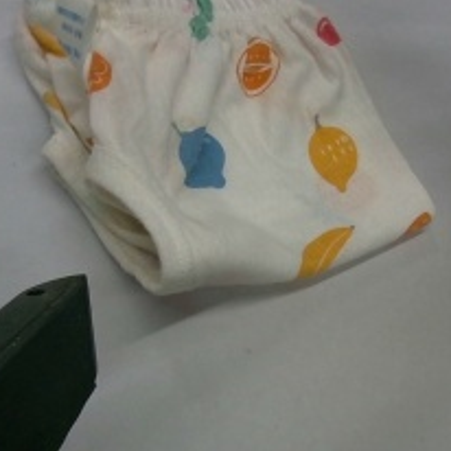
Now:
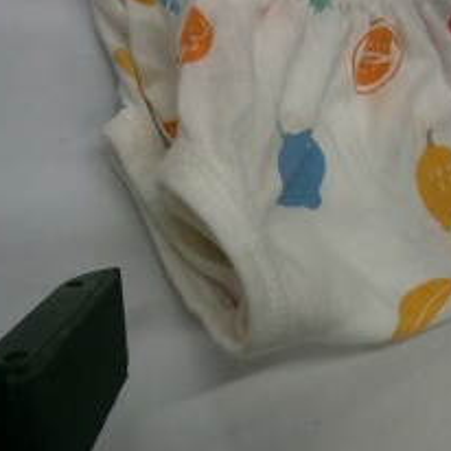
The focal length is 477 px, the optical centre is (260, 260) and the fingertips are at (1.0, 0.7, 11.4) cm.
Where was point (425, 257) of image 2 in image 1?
[325, 213]
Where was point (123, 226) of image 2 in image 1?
[68, 221]
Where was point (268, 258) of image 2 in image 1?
[178, 225]
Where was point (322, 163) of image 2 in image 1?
[222, 151]
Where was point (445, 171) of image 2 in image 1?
[335, 146]
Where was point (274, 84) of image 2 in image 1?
[164, 96]
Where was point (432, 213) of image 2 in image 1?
[327, 179]
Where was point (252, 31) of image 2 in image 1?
[144, 62]
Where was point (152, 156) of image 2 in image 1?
[80, 164]
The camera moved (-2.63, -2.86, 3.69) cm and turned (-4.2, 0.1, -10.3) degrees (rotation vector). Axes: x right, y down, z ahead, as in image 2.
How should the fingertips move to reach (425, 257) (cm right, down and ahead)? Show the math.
Same point in image 1: (325, 213)
Lens distortion: small
With the camera's turn undone = (325, 213) rotated by (4.2, -0.1, 10.3) degrees = (335, 190)
Parallax in x = 335 − 425 = -90 px
Pixels from centre = 335 − 260 = 75 px
Depth = (focal length × move right − pixels from centre × move ahead) ÷ parallax = (477 × (-2.63) − 75 × 3.69) ÷ (-90) = (-1254.51 − 276.75) ÷ (-90) = -1531.26 ÷ (-90) = 17.0 cm
Right of the camera = (x − centre x) × depth ÷ focal length = (425 − 260) × 17.0 ÷ 477 = 5.9 cm
Down from the camera = (y − centre y) × depth ÷ focal length = (257 − 260) × 17.0 ÷ 477 = -0.1 cm
Offset = (right, down, depth) − fingertips = (5.9, -0.1, 17.0) − (1.0, 0.7, 11.4) = (4.9, -0.8, 5.6) cm
Would closing now pinch that exact spot? no
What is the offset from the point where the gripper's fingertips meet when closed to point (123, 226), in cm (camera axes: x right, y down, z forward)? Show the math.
Same point in image 1: (68, 221)
Lens distortion: small
With the camera's turn undone = (68, 221) rotated by (4.2, -0.1, 10.3) degrees = (78, 151)
Parallax in y = 151 − 226 = -75 px
Pixels from centre = 151 − 260 = -109 px
Depth = (focal length × move down − pixels from centre × move ahead) ÷ parallax = (477 × (-2.86) − (-109) × 3.69) ÷ (-75) = (-1364.22 − (-402.21)) ÷ (-75) = -962.01 ÷ (-75) = 12.8 cm
Right of the camera = (x − centre x) × depth ÷ focal length = (123 − 260) × 12.8 ÷ 477 = -3.7 cm
Down from the camera = (y − centre y) × depth ÷ focal length = (226 − 260) × 12.8 ÷ 477 = -0.9 cm
Offset = (right, down, depth) − fingertips = (-3.7, -0.9, 12.8) − (1.0, 0.7, 11.4) = (-4.7, -1.6, 1.4) cm
Would closing now pinch that exact spot? no
